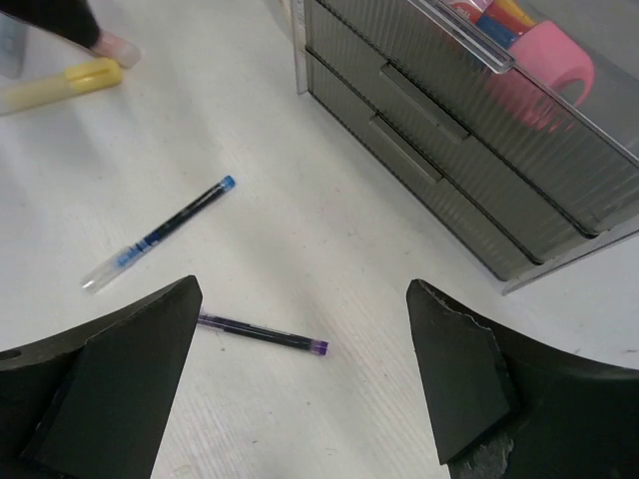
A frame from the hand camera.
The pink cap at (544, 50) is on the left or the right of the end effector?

That's right.

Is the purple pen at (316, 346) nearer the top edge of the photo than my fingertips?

No.

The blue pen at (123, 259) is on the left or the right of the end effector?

That's left.

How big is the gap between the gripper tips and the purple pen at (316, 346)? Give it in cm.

The fingertips are 14.7cm from the purple pen at (316, 346).

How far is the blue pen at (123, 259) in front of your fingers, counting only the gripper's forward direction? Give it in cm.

About 10.6cm along the axis.

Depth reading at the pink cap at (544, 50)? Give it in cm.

The depth is 19.1cm.

